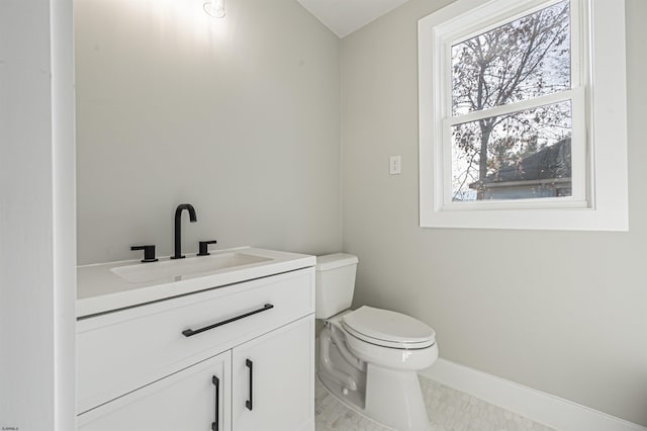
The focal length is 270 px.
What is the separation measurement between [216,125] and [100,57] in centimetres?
46

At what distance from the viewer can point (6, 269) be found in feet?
0.78

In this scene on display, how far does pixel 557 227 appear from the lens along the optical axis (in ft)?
4.10

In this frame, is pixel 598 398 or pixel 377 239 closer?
pixel 598 398

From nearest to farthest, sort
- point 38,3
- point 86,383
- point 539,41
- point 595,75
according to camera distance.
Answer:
point 38,3 < point 86,383 < point 595,75 < point 539,41

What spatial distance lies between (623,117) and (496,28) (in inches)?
31.7

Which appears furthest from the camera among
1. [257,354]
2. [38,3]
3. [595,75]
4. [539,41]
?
[539,41]

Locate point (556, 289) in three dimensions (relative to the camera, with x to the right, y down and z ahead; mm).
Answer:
(1112, 355, 1277)

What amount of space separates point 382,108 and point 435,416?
5.95 feet

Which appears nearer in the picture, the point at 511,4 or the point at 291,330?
the point at 291,330

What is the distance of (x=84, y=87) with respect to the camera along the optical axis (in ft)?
3.03

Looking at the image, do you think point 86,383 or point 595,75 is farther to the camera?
point 595,75

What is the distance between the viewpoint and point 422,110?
1647 millimetres

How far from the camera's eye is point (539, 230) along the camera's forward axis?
51.5 inches

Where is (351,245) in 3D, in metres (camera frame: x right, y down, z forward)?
(0.21, 0.22, 2.01)

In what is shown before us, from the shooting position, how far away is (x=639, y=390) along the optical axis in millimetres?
1103

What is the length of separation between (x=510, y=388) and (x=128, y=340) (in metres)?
1.73

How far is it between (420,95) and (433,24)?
41 cm

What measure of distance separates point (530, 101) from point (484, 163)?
356 mm

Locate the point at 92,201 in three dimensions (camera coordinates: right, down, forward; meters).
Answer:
(-0.81, -0.05, 0.94)

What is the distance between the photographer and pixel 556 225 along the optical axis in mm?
1254

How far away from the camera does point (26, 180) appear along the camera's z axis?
0.82ft

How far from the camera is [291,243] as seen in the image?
5.42ft
